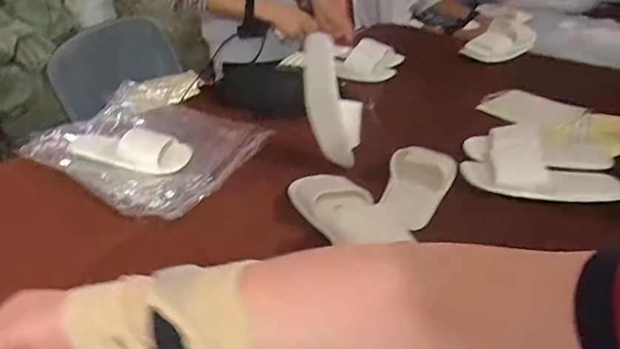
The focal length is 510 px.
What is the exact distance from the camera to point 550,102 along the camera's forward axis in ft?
3.896

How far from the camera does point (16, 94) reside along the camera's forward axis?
2.117 metres

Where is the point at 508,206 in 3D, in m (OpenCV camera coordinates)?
(0.321, 0.052, 0.831)

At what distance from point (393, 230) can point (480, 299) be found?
43.3 cm

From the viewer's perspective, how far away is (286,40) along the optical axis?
1300mm

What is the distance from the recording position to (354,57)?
4.256 ft

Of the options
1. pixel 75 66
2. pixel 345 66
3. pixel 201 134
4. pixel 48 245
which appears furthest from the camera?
pixel 75 66

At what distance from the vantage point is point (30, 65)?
6.894 ft

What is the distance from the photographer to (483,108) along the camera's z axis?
1.164m

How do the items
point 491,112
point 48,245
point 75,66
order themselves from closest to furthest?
1. point 48,245
2. point 491,112
3. point 75,66

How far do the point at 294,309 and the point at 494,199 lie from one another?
58.1 centimetres

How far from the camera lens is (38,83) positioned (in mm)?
2129

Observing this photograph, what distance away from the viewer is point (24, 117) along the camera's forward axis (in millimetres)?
1964

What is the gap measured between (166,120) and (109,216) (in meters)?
0.328

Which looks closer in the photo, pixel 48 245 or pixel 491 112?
pixel 48 245

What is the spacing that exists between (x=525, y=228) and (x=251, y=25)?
82.2 cm

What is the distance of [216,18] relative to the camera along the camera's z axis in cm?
130.6

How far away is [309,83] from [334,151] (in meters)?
0.131

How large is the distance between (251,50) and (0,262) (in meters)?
0.820

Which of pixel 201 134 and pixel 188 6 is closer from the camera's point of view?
pixel 201 134

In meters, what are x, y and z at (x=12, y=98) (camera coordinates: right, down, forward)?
(-1.225, -0.312, 2.115)

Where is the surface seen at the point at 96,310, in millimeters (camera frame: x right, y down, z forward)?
(-146, 93, 352)

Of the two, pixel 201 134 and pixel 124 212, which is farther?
pixel 201 134
